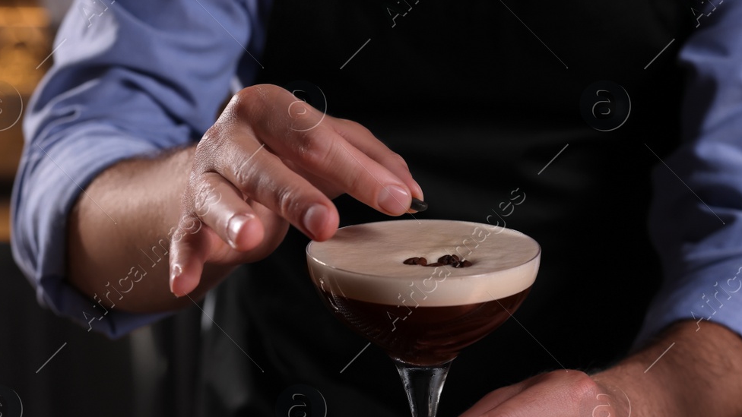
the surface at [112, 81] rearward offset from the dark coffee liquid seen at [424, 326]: 24.9 cm
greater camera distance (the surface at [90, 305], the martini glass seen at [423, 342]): the surface at [90, 305]
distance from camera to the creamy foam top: 71.9 cm
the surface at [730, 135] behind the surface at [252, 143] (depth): 20.9 cm
